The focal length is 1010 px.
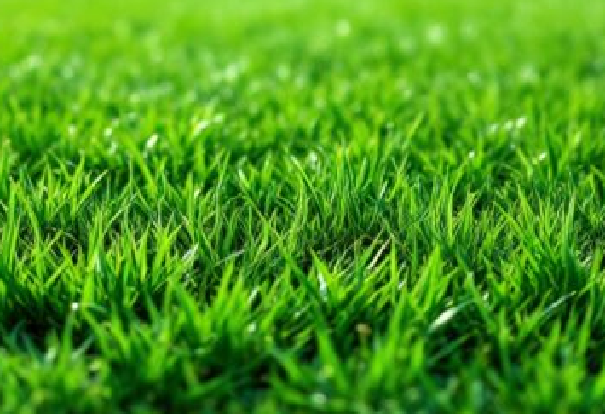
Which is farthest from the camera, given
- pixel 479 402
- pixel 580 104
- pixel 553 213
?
pixel 580 104

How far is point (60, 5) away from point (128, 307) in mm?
3891

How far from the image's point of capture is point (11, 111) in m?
2.45

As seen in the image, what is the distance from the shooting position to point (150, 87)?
2.81 m

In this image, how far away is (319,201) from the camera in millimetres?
1658

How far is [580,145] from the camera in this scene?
6.94 feet

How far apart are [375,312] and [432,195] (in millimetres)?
445

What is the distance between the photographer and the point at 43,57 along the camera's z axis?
3324 mm

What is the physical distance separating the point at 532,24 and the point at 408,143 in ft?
8.13

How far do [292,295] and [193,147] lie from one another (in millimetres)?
834

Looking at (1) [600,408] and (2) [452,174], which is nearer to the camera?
(1) [600,408]

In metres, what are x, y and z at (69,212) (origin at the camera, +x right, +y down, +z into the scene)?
(-0.38, 0.01, 1.63)

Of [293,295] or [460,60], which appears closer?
[293,295]

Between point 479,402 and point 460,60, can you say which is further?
point 460,60

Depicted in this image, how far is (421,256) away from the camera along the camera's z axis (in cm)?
151

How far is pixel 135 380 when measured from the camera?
112cm

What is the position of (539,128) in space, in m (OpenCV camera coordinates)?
(0.53, -0.18, 2.28)

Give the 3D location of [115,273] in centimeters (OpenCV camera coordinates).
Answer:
(-25, 9, 133)

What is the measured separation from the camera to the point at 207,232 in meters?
1.56

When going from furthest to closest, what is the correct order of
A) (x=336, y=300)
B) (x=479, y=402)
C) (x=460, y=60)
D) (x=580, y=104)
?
(x=460, y=60), (x=580, y=104), (x=336, y=300), (x=479, y=402)

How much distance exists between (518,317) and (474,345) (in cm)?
6

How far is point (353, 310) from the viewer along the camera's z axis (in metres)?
1.29

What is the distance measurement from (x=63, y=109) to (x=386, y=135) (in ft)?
2.70
